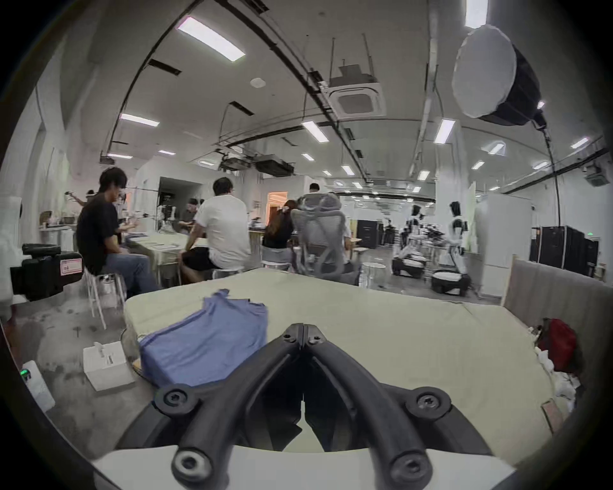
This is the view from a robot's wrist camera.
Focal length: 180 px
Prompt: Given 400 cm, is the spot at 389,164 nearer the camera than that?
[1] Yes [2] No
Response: 2

